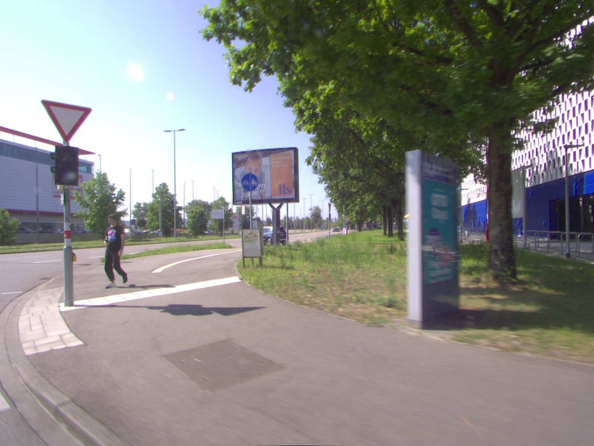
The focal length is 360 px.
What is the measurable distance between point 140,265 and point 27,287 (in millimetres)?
4029

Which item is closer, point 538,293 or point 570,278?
point 538,293

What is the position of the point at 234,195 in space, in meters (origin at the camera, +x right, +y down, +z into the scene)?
(-3.48, -1.47, 20.31)

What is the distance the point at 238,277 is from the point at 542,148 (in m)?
31.2

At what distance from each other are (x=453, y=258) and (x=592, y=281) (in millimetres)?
5843

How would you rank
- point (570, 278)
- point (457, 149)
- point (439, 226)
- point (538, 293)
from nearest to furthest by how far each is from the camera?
point (439, 226)
point (538, 293)
point (570, 278)
point (457, 149)

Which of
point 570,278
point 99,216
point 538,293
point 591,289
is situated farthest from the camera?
point 99,216

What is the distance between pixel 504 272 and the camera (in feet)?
26.9

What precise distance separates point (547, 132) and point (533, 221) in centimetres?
3015

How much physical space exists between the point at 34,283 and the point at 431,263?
1064 cm

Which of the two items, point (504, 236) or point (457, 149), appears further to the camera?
point (457, 149)

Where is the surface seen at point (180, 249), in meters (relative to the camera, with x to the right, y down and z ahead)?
(-7.00, 1.54, 21.80)

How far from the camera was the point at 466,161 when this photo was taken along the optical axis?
42.7ft

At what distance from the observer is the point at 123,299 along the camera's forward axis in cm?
751

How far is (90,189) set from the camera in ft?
177

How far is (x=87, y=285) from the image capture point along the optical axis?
942 centimetres

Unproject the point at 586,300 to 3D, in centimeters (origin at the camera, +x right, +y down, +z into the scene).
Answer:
(541, 140, 680)

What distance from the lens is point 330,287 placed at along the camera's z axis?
797cm

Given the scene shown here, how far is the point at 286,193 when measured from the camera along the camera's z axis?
64.4 feet

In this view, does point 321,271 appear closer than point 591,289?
No

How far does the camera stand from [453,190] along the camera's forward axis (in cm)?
586

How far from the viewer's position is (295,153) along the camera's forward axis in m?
19.5

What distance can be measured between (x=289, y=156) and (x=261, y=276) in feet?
35.8
